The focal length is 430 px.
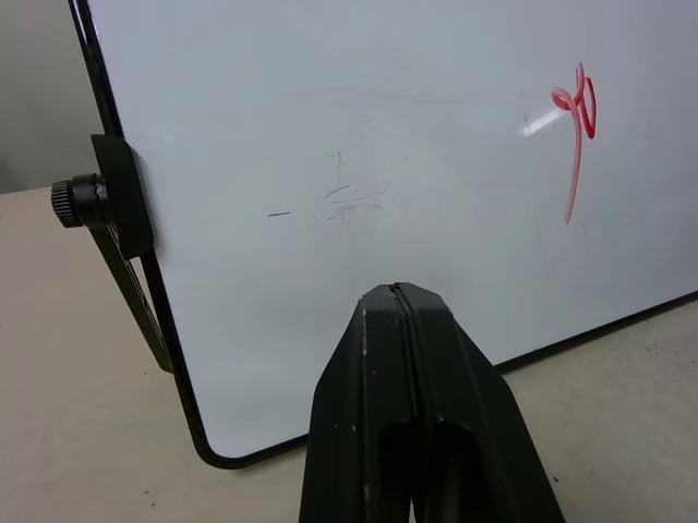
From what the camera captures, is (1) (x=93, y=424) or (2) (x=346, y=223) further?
(1) (x=93, y=424)

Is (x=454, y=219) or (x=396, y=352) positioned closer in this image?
(x=396, y=352)

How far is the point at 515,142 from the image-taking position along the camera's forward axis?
15.3cm

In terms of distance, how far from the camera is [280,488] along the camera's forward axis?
0.476 ft

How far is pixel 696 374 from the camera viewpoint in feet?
0.591

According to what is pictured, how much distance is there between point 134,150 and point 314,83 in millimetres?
54

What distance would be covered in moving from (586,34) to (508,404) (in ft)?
0.499

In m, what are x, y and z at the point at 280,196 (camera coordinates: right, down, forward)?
(-0.021, -0.020, 0.130)

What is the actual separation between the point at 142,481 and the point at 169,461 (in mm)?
10

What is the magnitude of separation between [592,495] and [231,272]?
138 millimetres

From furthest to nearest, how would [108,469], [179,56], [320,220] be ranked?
[108,469] → [320,220] → [179,56]

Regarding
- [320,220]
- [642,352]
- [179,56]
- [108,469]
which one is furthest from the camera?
[642,352]

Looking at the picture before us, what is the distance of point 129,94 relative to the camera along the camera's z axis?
11.1cm

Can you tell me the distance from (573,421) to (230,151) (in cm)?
15.9

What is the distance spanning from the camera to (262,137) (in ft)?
0.408

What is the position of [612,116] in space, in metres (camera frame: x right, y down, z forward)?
(0.103, -0.058, 0.166)

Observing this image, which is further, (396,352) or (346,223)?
(346,223)

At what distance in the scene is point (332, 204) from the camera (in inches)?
5.34

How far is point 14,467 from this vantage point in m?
0.161

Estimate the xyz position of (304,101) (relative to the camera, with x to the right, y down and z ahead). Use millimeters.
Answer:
(-13, -48, 126)

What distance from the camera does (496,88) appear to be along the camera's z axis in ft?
0.481

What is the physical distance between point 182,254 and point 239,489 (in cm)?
8.4

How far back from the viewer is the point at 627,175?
17.6 cm
